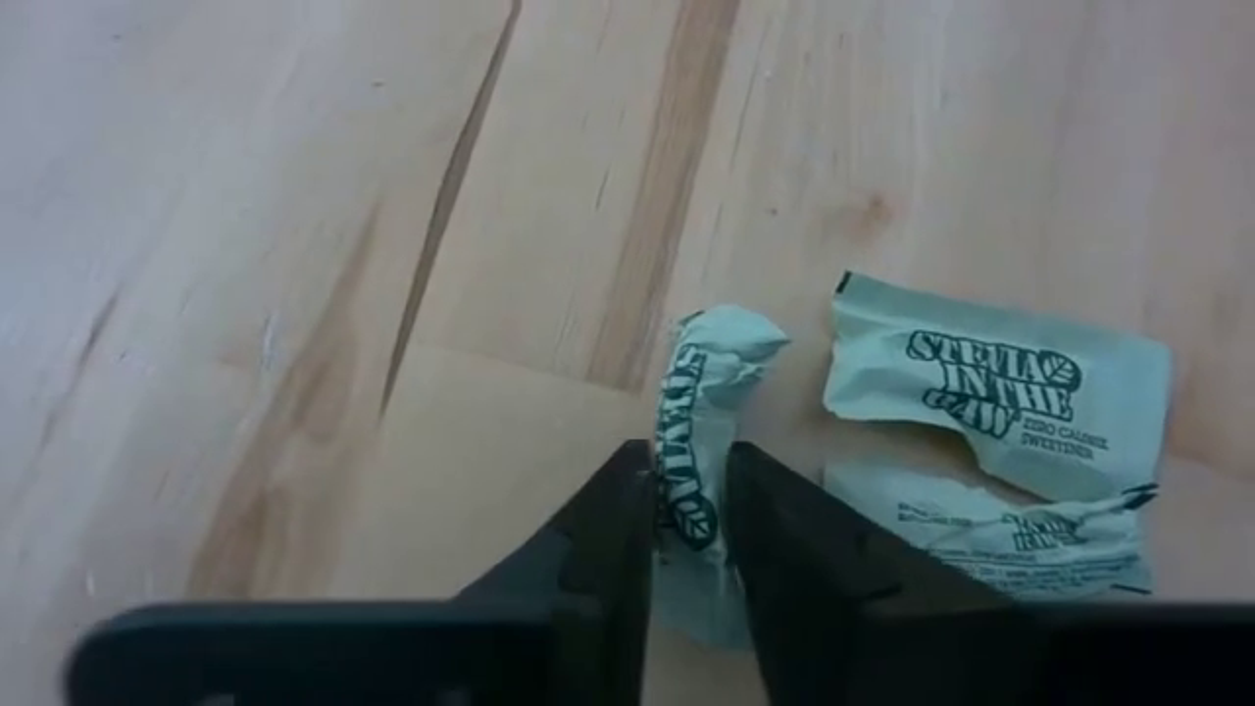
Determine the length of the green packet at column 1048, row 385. 6.0 cm
